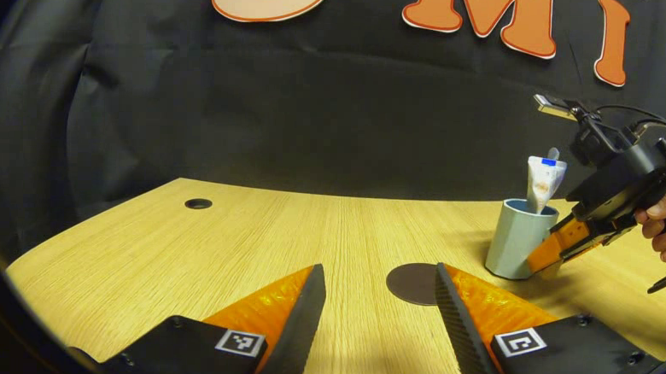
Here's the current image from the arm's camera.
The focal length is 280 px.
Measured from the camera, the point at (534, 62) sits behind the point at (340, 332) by 18.5 centimetres.
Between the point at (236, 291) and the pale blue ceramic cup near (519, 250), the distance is 35.2 centimetres.
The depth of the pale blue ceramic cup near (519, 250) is 28.7 centimetres.
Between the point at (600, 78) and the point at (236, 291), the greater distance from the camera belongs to the point at (600, 78).
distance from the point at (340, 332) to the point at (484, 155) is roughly 49.9 centimetres
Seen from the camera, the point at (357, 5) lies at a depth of 41.7 centimetres.
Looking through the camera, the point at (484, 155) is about 52.8 centimetres away.
